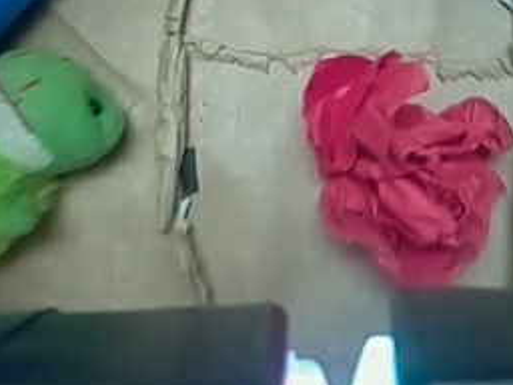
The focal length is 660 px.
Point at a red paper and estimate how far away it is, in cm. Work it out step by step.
Pixel: (411, 191)
Endpoints: (305, 115), (489, 217)
Apparent size = sqrt((489 - 305)^2 + (217 - 115)^2) = 210 px
Physical size: about 5.9 cm
Distance = focal length * physical size / apparent size = 660 * 5.9 / 210 = 18.5 cm
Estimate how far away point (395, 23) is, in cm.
20.1
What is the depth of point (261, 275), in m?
0.196
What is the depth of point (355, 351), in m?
0.195
